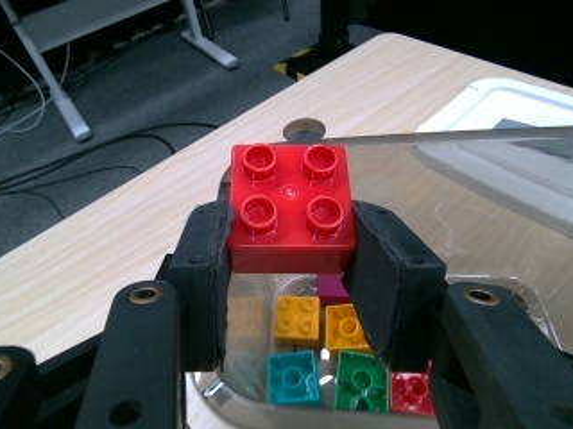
range offset the spot at pixel (564,138) behind the spot at pixel (212,256) (cm): 15
the spot at pixel (470,88) depth (from camera) (cm): 47
depth order the spot at pixel (242,179) vs the spot at pixel (67,33) - farther: spot at pixel (67,33)
range the spot at pixel (242,179) to the spot at pixel (564,138) (cm): 21
est. distance the spot at pixel (65,252) to the spot at pixel (525,115) (cm): 49
